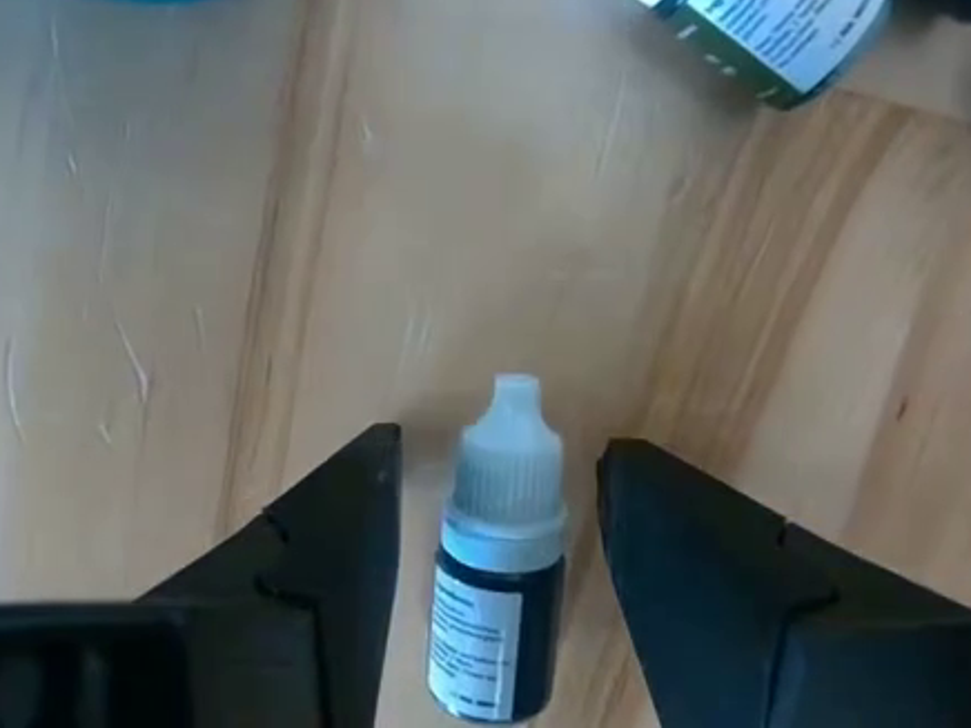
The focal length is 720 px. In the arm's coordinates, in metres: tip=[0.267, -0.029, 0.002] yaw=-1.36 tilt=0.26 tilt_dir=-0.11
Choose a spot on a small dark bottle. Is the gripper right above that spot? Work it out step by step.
Small dark bottle: at (506, 515)
Going straight down, the gripper lands at: (507, 459)
Gap right in the picture ≈ -0.002 m
Gap up in the picture ≈ -0.006 m
Picture right, in the arm's axes = (cos(yaw), sin(yaw)) = (cos(-1.36), sin(-1.36)) = (0.209, -0.978)
Picture up, in the arm's axes = (-sin(yaw), cos(yaw)) = (0.978, 0.209)
Move = gap right × picture right + gap up × picture up = -0.002 × (0.209, -0.978) + (-0.006) × (0.978, 0.209) = (-0.006, 0.001) m
New position = tip + move = (0.267, -0.029) + (-0.006, 0.001) = (0.261, -0.028) m
Distance to move = √((-0.006)² + 0.001²) = 0.006 m
Lined up (within 0.02 m)? 0.006 < 0.02, so yes
